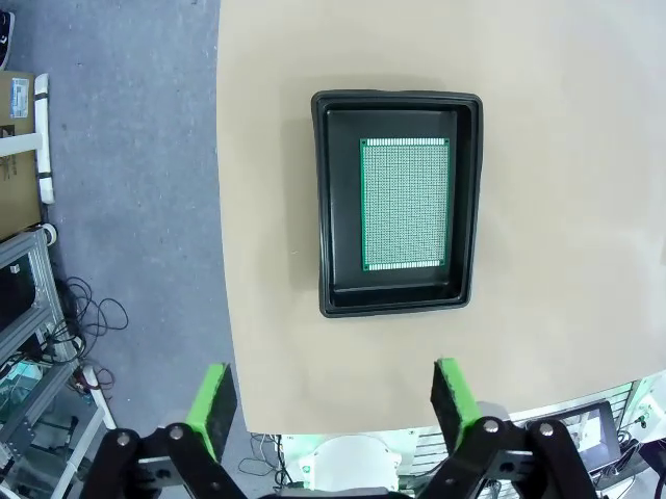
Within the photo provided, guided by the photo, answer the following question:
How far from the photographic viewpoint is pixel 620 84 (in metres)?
0.293

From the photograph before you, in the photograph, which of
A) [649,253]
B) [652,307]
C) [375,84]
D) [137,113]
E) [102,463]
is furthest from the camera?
[137,113]

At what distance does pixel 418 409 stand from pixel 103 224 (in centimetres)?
123.4

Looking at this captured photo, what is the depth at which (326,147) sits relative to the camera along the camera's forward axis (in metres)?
0.288

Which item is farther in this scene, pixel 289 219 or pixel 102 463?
pixel 289 219

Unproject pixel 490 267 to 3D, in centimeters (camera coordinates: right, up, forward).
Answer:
(15.9, -1.4, 35.6)

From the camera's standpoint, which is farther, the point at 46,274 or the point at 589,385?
the point at 46,274

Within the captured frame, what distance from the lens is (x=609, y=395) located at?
2.103ft

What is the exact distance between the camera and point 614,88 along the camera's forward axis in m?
0.295

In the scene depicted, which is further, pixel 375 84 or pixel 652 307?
pixel 652 307

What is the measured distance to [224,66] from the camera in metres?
0.279

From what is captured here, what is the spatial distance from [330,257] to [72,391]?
184.4 cm

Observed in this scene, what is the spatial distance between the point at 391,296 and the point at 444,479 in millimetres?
264

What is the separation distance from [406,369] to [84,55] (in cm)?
135.6

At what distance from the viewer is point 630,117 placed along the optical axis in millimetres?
306

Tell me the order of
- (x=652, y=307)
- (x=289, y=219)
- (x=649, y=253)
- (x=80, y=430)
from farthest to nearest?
(x=80, y=430) → (x=652, y=307) → (x=649, y=253) → (x=289, y=219)

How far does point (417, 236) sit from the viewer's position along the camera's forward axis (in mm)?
337

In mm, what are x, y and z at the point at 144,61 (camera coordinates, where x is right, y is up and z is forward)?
(-609, 621, 988)

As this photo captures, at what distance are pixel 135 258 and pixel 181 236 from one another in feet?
0.687

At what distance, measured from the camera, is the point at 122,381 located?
1419mm

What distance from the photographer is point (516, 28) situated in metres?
0.275

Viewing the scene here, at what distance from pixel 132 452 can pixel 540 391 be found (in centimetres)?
49.3

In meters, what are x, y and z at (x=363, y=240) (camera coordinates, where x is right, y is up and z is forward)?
(0.028, 0.012, 0.335)
